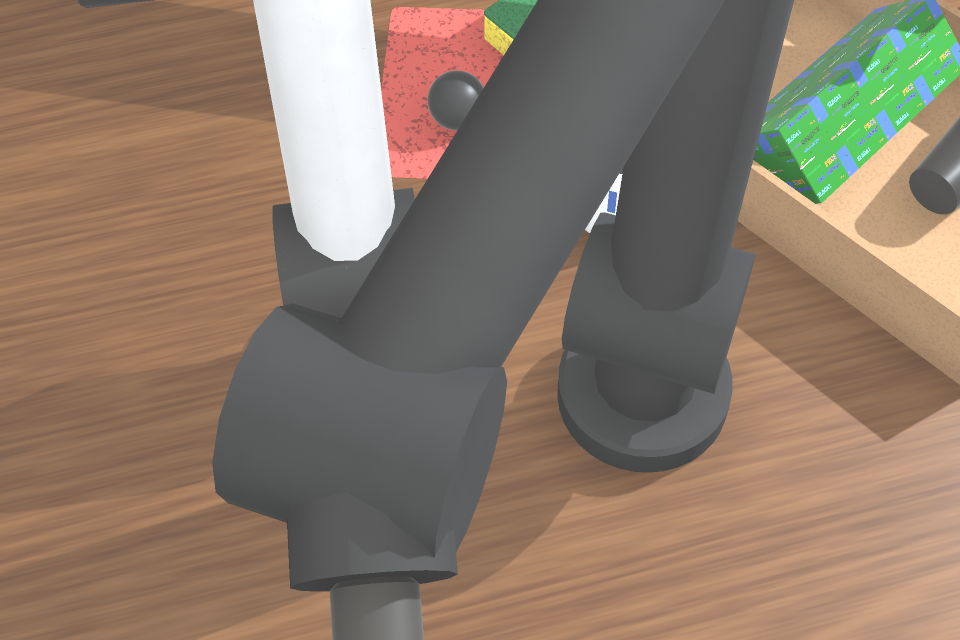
How far does the spot at pixel (415, 44) lie from the point of view of this shot? Reply in plain English.
Answer: Approximately 1.318 metres.
Compare the depth of the spot at pixel (951, 502) and the spot at pixel (157, 77); which is closer to the camera? Reply in plain English.
Answer: The spot at pixel (951, 502) is in front.
How far is the box @ (857, 96) from me, looking through this camera? Reply in plain English.
Answer: 1.165 metres or so.
